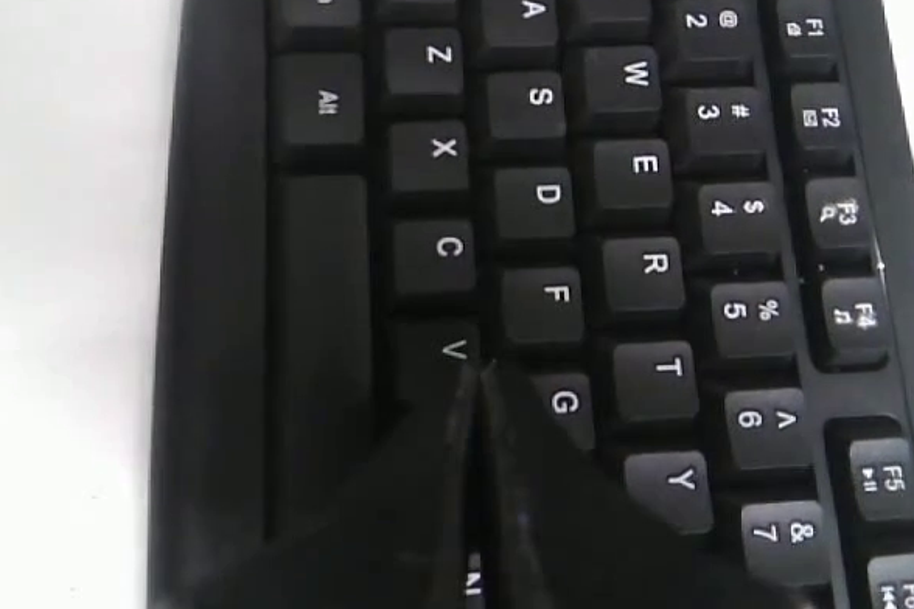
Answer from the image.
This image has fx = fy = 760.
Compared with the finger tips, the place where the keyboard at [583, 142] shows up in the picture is higher.
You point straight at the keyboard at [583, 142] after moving 2.1 centimetres to the right and 4.1 centimetres up.
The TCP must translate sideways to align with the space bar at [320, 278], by 2.7 centimetres to the left.
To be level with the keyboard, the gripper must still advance 4.2 centimetres.
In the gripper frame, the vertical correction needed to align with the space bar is 2.0 centimetres up.
